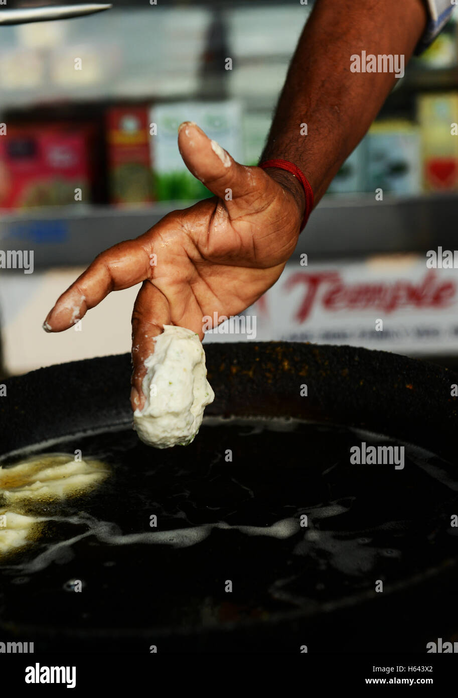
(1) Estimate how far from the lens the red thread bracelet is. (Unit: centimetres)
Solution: 67.1 cm
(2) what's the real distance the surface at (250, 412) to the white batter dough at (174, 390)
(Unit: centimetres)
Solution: 12.5 cm
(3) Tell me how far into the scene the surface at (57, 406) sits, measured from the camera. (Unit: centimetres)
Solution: 70.1 cm
